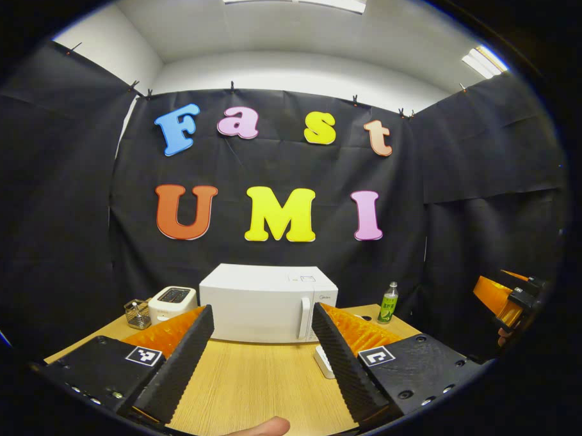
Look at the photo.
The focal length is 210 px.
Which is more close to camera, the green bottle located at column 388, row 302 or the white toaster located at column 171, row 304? the white toaster
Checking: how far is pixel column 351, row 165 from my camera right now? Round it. around 101 centimetres
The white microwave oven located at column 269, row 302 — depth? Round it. around 51 centimetres
